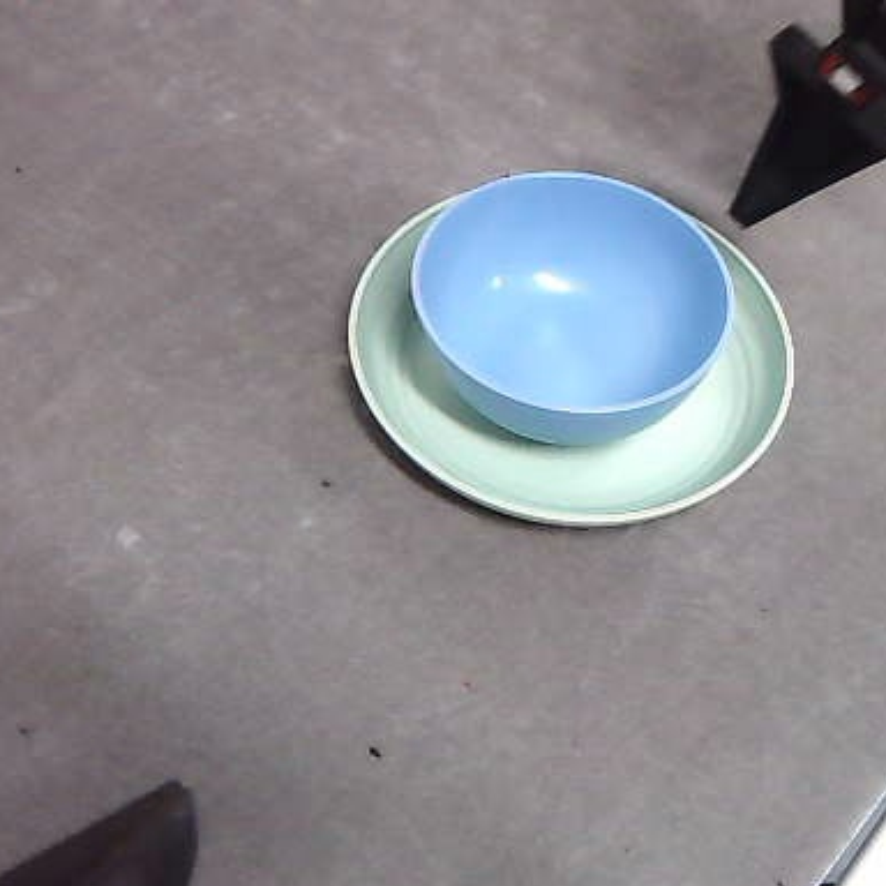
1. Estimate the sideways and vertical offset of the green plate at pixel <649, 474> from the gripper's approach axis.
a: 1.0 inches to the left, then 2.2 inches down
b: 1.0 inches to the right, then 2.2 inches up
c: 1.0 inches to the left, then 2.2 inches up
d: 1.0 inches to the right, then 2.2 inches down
d: 1.0 inches to the right, then 2.2 inches down
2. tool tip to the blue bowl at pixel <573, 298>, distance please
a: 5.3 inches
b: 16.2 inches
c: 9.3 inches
b: 16.2 inches
